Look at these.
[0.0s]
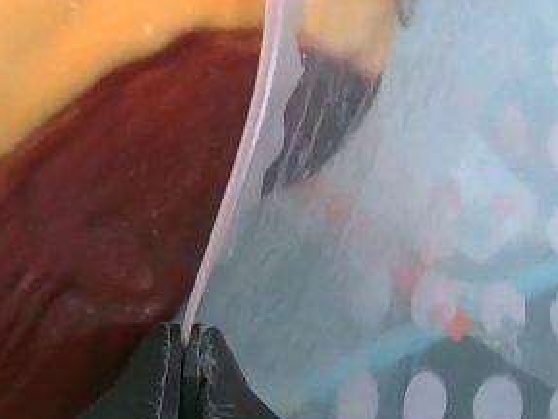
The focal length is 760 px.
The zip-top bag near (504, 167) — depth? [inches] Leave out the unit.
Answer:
15.0
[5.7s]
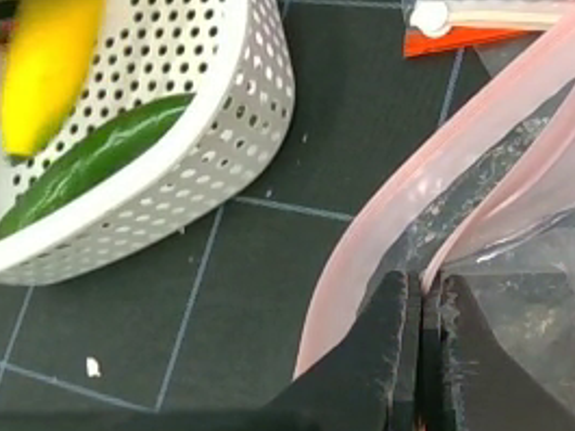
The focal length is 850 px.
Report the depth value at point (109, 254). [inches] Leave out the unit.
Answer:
16.4
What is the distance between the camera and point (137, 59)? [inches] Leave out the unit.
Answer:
18.8
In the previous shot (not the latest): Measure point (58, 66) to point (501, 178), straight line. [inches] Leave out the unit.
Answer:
11.5
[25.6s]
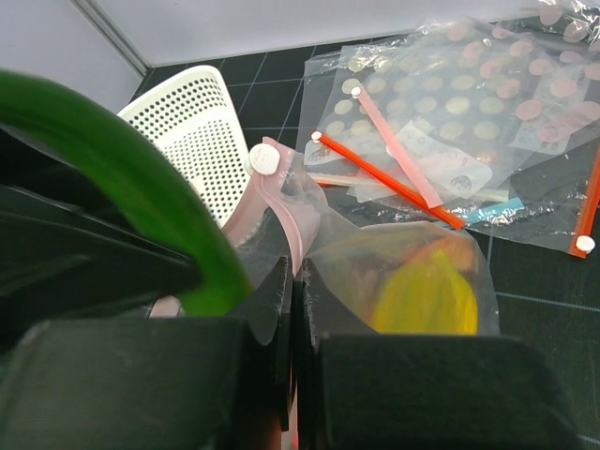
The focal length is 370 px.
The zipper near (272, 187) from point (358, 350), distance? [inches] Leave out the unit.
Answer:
4.8
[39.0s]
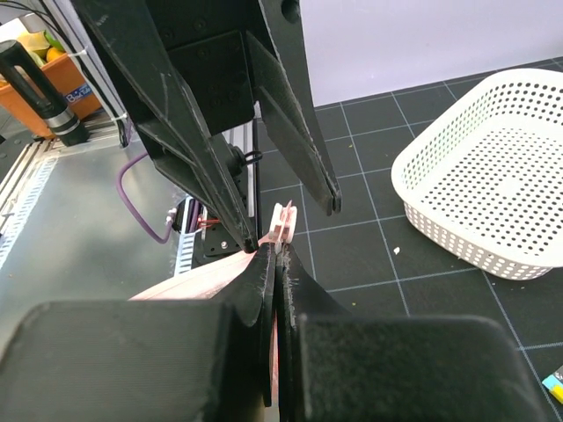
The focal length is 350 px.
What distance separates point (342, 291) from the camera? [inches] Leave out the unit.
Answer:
18.1
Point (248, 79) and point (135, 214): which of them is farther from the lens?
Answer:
point (135, 214)
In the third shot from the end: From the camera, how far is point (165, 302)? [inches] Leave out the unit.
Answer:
16.8
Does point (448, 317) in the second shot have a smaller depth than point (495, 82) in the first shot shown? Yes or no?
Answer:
yes
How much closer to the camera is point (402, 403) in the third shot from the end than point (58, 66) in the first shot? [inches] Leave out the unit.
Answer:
1.4
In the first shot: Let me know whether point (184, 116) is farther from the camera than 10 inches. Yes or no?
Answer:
no
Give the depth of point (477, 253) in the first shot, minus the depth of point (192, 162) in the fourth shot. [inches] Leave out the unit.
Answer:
8.7
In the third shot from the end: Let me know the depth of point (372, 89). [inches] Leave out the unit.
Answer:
15.7
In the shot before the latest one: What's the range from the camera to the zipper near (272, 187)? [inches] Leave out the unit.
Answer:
5.9
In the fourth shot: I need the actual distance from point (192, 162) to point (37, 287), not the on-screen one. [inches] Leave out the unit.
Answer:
22.8
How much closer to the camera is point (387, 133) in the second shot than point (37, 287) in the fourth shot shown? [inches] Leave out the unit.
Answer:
6.9
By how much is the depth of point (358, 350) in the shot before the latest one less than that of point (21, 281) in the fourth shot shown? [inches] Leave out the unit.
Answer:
21.5
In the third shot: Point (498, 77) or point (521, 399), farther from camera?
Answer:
point (498, 77)
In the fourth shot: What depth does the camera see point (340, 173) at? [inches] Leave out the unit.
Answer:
23.6
